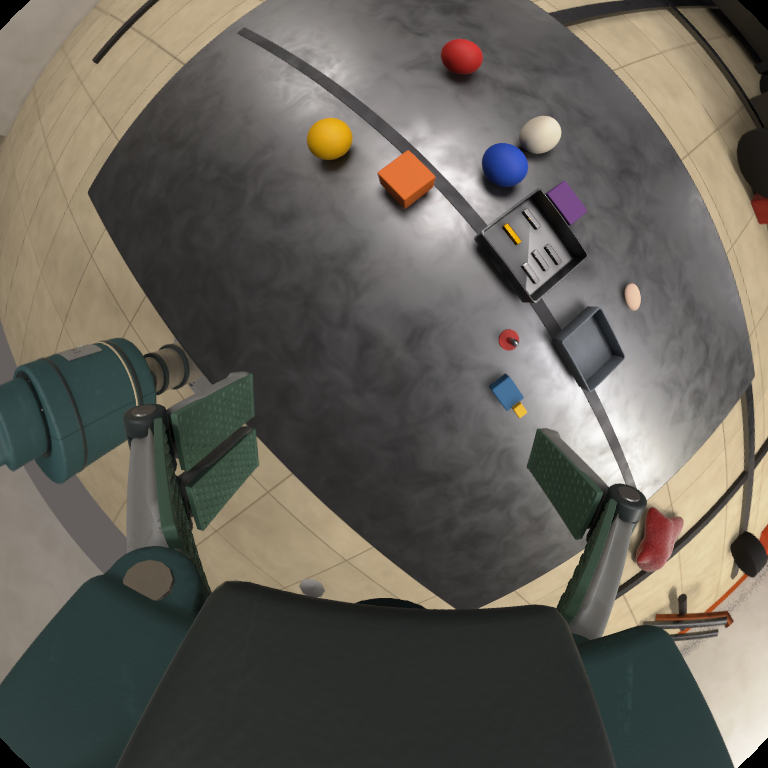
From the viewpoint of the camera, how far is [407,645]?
17 millimetres

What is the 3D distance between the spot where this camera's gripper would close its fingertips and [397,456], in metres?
0.345

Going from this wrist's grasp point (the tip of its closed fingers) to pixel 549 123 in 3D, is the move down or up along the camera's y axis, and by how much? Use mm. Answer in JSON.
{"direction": "up", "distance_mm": 397}

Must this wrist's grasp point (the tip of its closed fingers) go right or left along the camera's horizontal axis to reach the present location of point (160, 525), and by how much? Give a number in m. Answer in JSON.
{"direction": "left", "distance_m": 0.056}

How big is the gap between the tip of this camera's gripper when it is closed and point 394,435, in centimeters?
32.7

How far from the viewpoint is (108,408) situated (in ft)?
1.740

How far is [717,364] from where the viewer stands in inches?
15.90

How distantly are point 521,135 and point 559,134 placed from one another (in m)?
0.060

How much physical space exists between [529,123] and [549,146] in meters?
0.045

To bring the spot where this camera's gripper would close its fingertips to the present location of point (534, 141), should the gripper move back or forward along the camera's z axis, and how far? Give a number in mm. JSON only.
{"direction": "forward", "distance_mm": 144}

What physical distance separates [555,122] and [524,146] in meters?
0.066

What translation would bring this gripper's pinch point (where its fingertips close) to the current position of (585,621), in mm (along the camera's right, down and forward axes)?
(46, 31, -121)

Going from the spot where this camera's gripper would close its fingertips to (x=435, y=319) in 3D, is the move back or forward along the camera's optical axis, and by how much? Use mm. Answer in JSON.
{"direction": "forward", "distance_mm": 268}

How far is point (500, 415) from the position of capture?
0.474 m

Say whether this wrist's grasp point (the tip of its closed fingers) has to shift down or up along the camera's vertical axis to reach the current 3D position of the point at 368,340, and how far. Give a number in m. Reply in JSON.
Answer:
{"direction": "up", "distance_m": 0.094}

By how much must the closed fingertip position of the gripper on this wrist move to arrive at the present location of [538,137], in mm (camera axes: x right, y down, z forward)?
(212, -377, 136)

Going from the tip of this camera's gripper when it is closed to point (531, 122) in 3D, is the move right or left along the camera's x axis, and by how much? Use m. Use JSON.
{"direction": "right", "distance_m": 0.206}

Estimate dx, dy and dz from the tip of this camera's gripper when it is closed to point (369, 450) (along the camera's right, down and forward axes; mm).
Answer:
(-29, 79, 334)

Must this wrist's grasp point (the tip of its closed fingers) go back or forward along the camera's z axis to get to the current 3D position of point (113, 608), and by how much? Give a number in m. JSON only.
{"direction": "back", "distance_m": 0.147}

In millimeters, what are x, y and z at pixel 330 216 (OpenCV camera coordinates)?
(-78, -243, 409)
